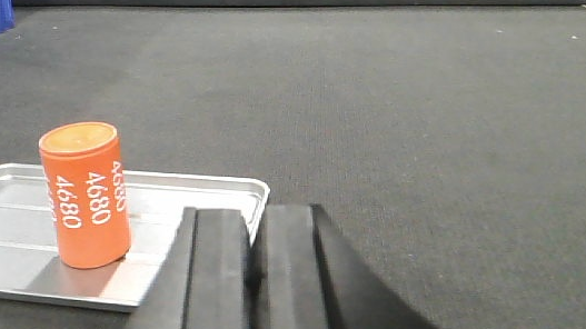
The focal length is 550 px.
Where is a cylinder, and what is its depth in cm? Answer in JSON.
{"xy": [86, 195], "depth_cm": 32.3}
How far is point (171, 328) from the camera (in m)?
0.078
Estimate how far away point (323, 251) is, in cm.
9.5
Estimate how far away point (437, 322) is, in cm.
29.1
